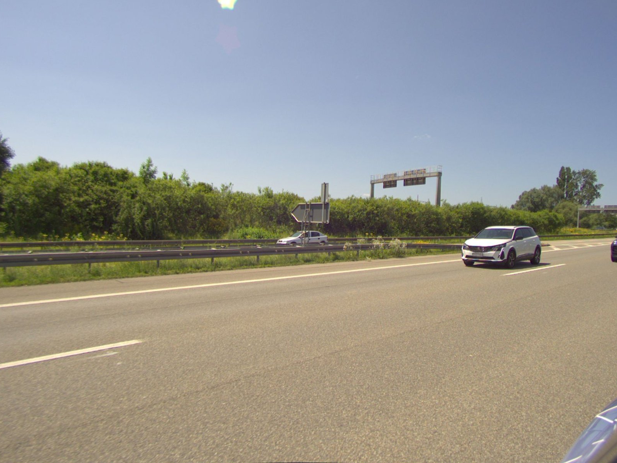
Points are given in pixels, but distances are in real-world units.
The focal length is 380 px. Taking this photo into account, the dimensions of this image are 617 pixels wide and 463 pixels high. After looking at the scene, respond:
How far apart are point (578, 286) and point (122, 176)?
3244 centimetres

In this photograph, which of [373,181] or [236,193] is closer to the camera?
[236,193]

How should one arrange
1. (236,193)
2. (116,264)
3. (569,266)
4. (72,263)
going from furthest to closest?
(236,193) → (569,266) → (116,264) → (72,263)

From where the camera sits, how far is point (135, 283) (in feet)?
32.5

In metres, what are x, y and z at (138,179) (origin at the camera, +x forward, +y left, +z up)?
(35.30, 15.84, 4.66)

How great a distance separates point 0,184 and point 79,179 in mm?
5123

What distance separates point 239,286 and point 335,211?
30.4m

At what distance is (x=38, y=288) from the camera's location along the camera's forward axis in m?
8.98

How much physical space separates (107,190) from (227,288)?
24.0m

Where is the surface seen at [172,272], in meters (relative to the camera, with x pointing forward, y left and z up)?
(12.01, 4.27, -1.24)

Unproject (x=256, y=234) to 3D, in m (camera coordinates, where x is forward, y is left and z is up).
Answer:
(33.38, 4.55, -0.29)

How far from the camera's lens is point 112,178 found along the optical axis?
31.1 m

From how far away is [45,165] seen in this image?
30.8 meters

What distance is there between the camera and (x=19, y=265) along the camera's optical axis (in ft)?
32.2

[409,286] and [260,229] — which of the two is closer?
[409,286]

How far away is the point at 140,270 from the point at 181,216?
21.7 metres

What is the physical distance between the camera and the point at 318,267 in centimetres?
1426

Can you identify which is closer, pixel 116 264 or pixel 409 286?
pixel 409 286

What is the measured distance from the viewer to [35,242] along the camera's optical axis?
75.0ft

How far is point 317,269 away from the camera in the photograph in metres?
14.0

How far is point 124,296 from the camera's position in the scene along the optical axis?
319 inches

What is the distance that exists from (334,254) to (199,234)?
18.1 meters

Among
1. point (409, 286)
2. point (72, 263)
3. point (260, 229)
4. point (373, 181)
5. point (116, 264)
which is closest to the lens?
point (409, 286)
